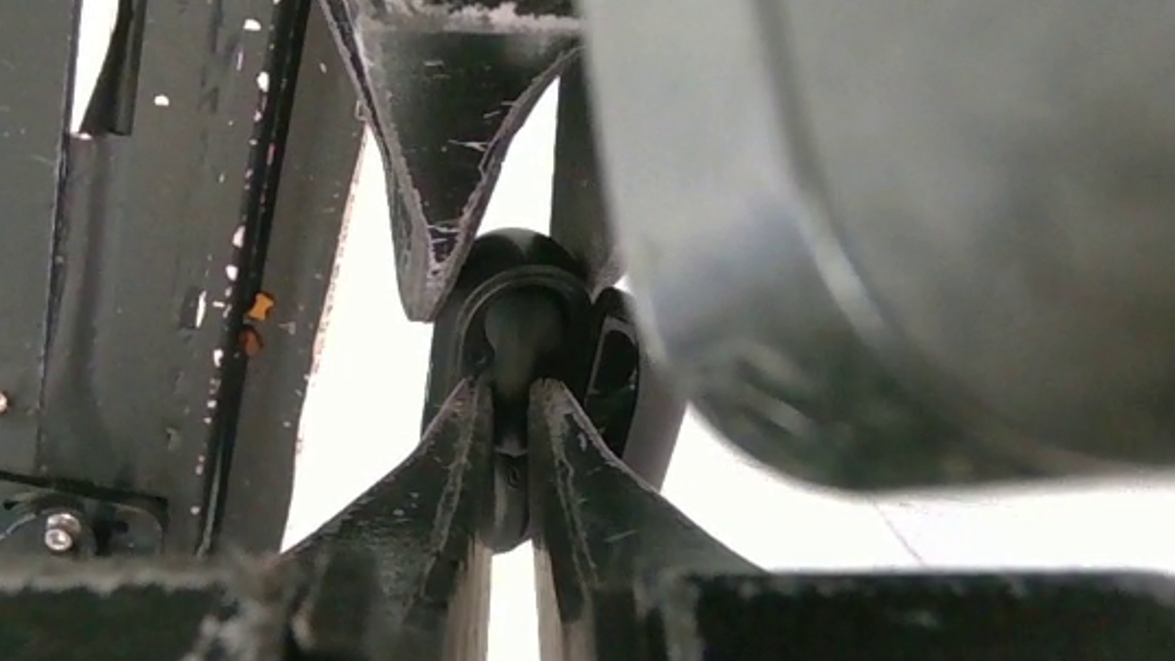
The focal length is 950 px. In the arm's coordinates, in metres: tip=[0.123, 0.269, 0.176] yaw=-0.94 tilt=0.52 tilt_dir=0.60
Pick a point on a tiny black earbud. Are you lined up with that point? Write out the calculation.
Tiny black earbud: pixel (517, 338)
Going straight down, the gripper lands at: (507, 145)
Offset right in the image ≈ 0.002 m
Offset up in the image ≈ 0.006 m (as if seen from straight overhead; perspective puts the point's pixel below the landing spot)
Image right, in the arm's axes = (cos(yaw), sin(yaw)) = (cos(-0.94), sin(-0.94)) = (0.590, -0.808)
Image up, in the arm's axes = (-sin(yaw), cos(yaw)) = (0.808, 0.590)
Move = offset right × image right + offset up × image up = 0.002 × (0.590, -0.808) + 0.006 × (0.808, 0.590) = (0.006, 0.002) m
New position = tip + move = (0.123, 0.269) + (0.006, 0.002) = (0.129, 0.271) m
Distance to move = √(0.006² + 0.002²) = 0.006 m
Lined up (within 0.02 m)? 0.006 < 0.02, so yes
